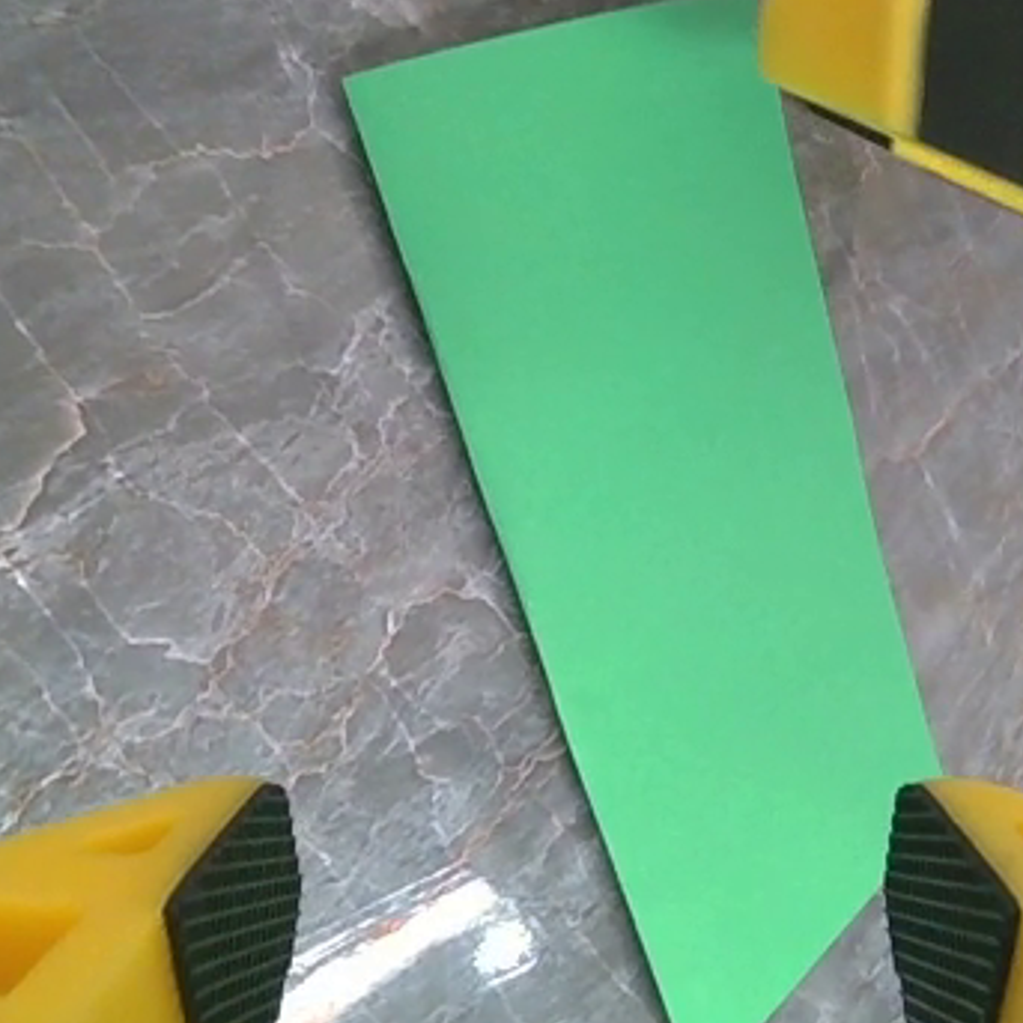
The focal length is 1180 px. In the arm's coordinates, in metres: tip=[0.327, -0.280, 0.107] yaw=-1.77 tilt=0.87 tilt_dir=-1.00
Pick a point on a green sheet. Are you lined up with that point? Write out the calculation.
Green sheet: pixel (586, 183)
Going straight down, the gripper lands at: (166, 702)
Offset right in the image ≈ 0.074 m
Offset up in the image ≈ 0.088 m
Image right, in the arm's axes = (cos(yaw), sin(yaw)) = (cos(-1.77), sin(-1.77)) = (-0.198, -0.980)
Image up, in the arm's axes = (-sin(yaw), cos(yaw)) = (0.980, -0.198)
Move = offset right × image right + offset up × image up = 0.074 × (-0.198, -0.980) + 0.088 × (0.980, -0.198) = (0.072, -0.090) m
Goal = tip + move = (0.327, -0.280) + (0.072, -0.090) = (0.399, -0.370) m
Distance to move = √(0.072² + (-0.090)²) = 0.115 m
Lined up (within 0.02 m)? 0.115 ≥ 0.02, so no
